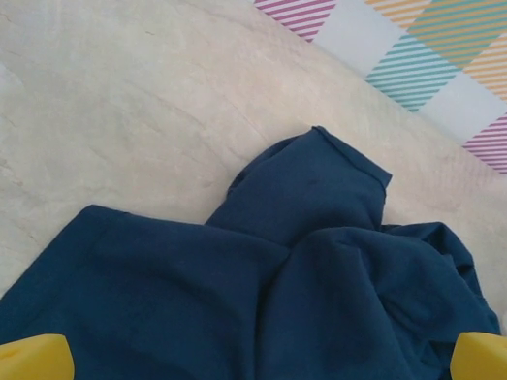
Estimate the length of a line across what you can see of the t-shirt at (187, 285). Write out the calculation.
Physical span ≈ 32.7 cm
Edge pixels: (13, 285), (479, 285)
Span in pixels = 479 - 13 = 466 px
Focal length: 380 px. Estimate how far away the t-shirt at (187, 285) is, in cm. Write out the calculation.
Distance from the camera = focal length · physical span / span in pixels = 380 · 32.7 / 466 = 26.7 cm
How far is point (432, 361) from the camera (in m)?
0.240
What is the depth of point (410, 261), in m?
0.244
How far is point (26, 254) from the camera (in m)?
0.235
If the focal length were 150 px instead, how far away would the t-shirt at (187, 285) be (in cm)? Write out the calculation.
Distance from the camera = focal length · physical span / span in pixels = 150 · 32.7 / 466 = 10.5 cm
